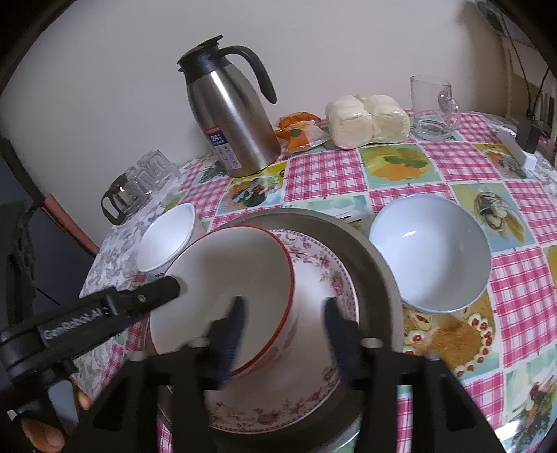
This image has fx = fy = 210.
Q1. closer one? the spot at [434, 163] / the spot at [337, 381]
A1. The spot at [337, 381]

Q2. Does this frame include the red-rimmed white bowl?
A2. Yes

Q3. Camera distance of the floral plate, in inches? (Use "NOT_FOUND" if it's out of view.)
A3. 6.9 inches

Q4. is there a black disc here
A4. No

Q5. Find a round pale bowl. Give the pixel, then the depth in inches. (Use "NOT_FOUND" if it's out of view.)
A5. [432, 251], 6.9 inches

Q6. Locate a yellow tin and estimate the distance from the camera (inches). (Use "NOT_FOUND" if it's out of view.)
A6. NOT_FOUND

